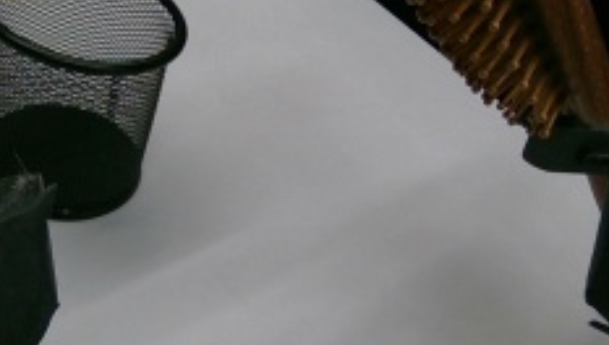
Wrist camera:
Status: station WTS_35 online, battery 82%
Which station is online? WTS_35
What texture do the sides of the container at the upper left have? Wire mesh
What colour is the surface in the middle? Light grey
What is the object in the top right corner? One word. Brush
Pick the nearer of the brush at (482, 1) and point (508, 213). The brush at (482, 1).
